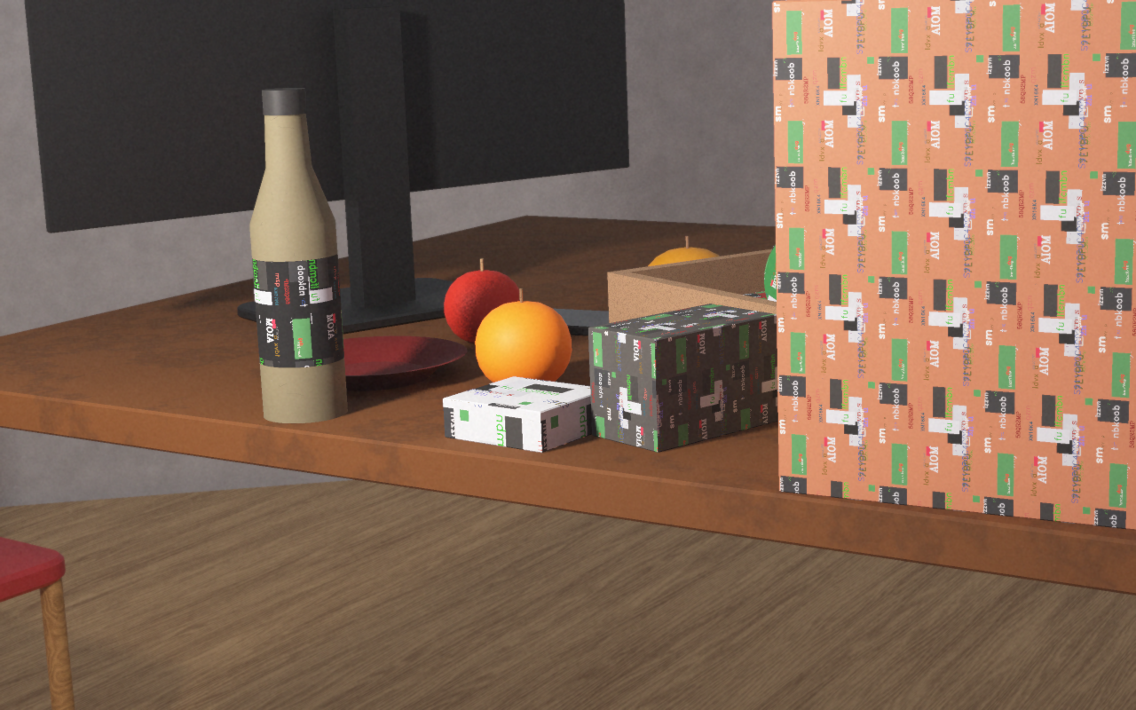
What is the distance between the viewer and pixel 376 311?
1629 mm

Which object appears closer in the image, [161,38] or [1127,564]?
[1127,564]

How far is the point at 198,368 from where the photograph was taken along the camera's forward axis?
4.790 ft

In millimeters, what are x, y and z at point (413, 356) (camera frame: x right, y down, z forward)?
(-124, 1, 1438)

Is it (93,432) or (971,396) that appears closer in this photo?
(971,396)

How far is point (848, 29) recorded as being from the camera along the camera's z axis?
3.202 feet

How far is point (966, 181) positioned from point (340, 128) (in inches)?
31.69

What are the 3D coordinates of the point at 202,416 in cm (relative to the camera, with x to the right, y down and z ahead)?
(-26.3, 4.4, 129.4)

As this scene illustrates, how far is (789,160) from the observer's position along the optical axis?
1.007 meters

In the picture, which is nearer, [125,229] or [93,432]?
[93,432]

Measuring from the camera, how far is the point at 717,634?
3162 mm

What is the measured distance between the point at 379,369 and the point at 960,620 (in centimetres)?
201.4

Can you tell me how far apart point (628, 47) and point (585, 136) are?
2394 millimetres

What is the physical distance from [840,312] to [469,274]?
54.5cm

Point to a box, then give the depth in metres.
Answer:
(520, 414), 1.162 metres

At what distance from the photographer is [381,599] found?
340.8cm

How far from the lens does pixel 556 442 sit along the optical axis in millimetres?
1169

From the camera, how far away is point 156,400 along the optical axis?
4.431ft
